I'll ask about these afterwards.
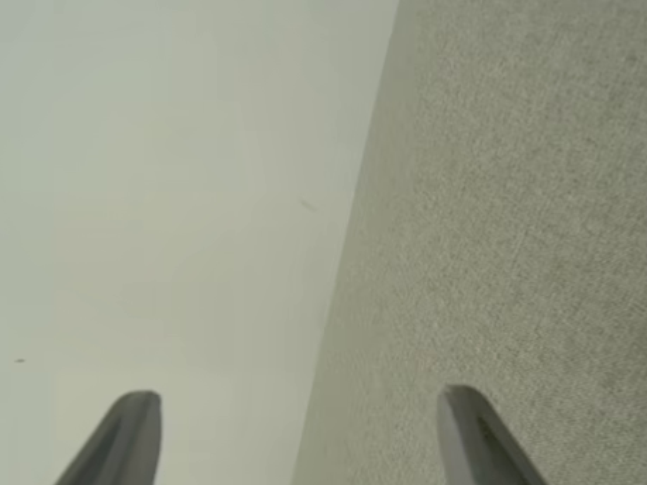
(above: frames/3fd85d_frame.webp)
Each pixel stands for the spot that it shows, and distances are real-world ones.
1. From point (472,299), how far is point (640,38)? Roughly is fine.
4 inches
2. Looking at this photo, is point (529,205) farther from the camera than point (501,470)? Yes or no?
Yes
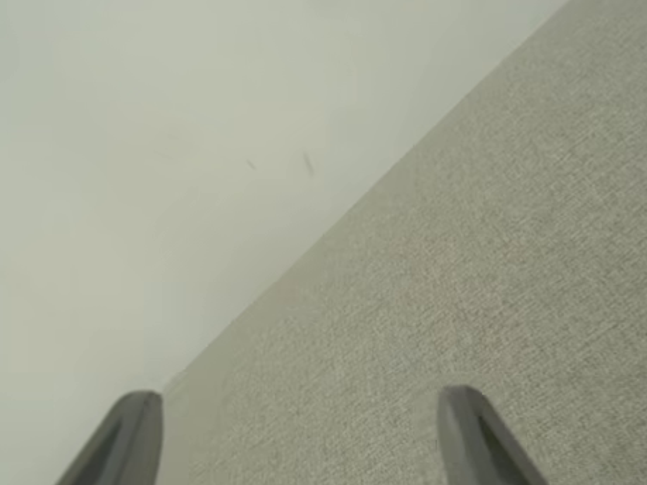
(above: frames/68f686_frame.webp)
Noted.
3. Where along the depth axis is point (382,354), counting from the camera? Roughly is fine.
11 inches
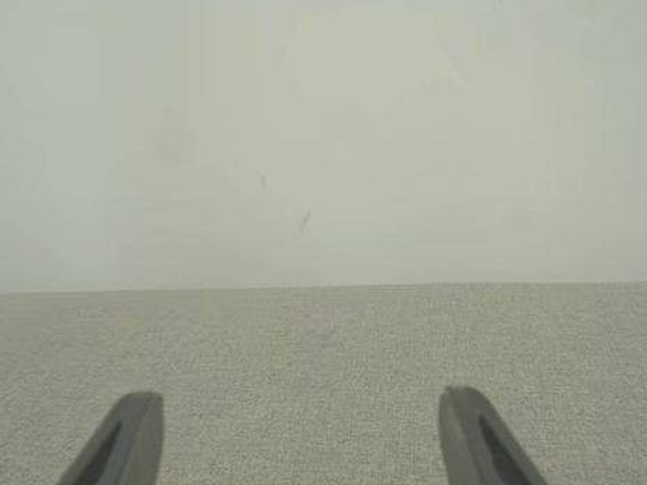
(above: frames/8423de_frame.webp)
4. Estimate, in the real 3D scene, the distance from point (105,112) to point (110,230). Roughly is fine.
4 inches
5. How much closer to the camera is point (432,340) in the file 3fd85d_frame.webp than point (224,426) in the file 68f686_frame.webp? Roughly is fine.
3 inches
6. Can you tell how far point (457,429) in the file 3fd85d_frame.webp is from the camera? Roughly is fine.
4 inches
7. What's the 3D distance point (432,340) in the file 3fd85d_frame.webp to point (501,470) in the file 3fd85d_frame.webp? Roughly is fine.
7 inches
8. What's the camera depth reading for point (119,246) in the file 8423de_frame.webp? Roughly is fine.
26 inches
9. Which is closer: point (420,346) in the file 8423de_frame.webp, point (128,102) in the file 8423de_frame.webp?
Point (420,346) in the file 8423de_frame.webp
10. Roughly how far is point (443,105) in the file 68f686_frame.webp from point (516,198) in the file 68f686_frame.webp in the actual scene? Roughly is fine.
12 inches
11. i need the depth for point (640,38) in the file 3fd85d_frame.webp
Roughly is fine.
7 inches
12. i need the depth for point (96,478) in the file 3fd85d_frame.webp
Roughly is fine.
3 inches
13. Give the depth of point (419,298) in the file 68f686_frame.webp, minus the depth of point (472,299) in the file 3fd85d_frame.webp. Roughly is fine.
2 inches
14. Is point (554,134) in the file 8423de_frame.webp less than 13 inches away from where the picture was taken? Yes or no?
No
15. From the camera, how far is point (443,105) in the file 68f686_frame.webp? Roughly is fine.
23 inches
